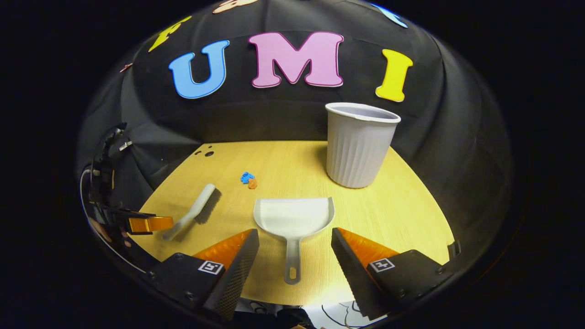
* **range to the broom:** 312 mm
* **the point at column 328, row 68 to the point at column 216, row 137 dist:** 682 mm
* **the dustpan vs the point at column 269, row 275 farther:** the dustpan
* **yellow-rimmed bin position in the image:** can't see any yellow-rimmed bin
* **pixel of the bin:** column 358, row 146
